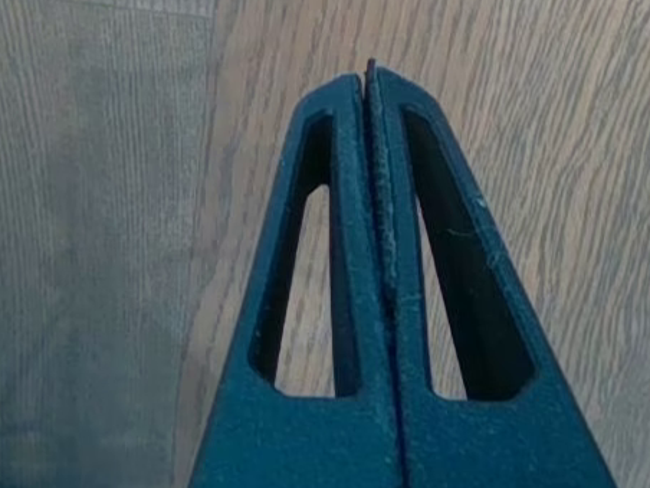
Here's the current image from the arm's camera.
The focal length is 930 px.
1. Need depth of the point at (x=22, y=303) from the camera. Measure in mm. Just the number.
486
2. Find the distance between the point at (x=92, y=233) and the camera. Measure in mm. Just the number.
468
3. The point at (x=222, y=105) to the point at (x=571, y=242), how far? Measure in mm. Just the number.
186
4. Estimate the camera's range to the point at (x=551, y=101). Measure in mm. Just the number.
433
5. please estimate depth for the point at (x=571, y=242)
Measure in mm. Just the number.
467
